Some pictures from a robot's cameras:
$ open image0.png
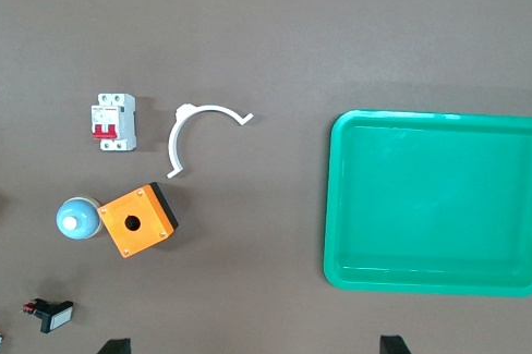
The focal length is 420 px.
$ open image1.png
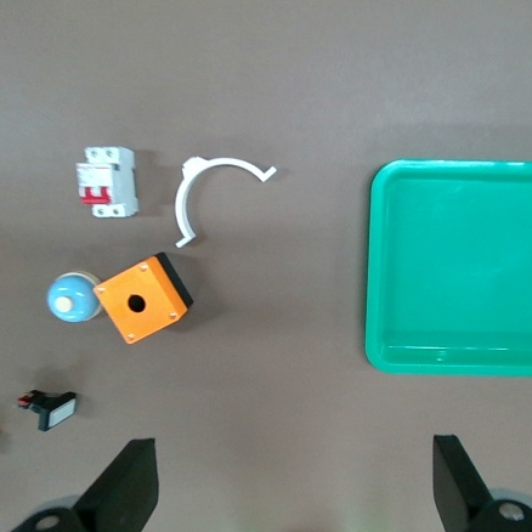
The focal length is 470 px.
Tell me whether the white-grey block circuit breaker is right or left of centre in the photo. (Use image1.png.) Left.
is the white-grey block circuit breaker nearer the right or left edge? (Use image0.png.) Left.
